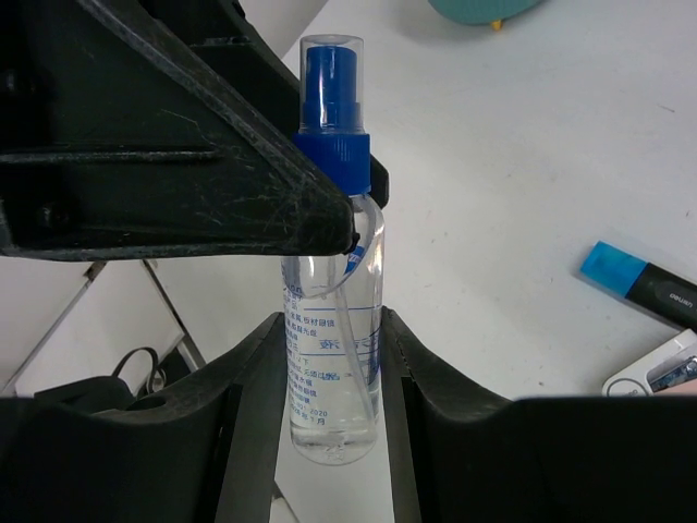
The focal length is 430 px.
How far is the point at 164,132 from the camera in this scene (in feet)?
0.318

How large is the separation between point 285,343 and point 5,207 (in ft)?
0.256

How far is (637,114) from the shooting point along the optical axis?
31.2 centimetres

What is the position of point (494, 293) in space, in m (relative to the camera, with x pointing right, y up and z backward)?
(0.110, -0.022, -0.326)

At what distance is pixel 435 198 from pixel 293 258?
27.3 cm

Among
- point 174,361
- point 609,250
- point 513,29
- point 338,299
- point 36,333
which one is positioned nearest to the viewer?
point 338,299

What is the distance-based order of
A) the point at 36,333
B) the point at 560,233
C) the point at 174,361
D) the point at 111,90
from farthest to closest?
the point at 36,333 > the point at 174,361 > the point at 560,233 > the point at 111,90

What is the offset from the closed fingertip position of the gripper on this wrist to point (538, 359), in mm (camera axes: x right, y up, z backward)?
(136, -47, -149)

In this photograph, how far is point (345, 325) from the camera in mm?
124

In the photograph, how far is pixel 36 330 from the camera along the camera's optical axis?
604 millimetres

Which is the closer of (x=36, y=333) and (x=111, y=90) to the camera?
(x=111, y=90)

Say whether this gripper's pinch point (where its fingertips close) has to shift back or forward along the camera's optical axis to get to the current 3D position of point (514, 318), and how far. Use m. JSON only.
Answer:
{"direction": "forward", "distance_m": 0.165}

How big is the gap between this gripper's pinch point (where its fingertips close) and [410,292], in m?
0.217

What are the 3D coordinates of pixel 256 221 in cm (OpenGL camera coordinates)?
(-2.2, 1.0, -10.1)

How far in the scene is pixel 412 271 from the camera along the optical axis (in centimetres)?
36.5

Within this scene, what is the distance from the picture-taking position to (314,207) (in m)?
0.098

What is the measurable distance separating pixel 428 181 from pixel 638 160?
15.7 centimetres

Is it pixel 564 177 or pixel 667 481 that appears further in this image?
pixel 564 177

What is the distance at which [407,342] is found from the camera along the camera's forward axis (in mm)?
109

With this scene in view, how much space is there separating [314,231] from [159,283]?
48.3cm

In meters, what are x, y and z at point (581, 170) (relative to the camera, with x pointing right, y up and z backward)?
(0.173, 0.071, -0.321)

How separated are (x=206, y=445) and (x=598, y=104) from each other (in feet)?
1.219

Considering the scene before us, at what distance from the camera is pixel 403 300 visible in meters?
0.361

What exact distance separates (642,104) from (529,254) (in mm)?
137

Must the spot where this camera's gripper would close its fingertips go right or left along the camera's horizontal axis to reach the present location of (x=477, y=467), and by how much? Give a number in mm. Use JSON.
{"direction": "right", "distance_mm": 19}

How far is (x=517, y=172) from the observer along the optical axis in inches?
13.55
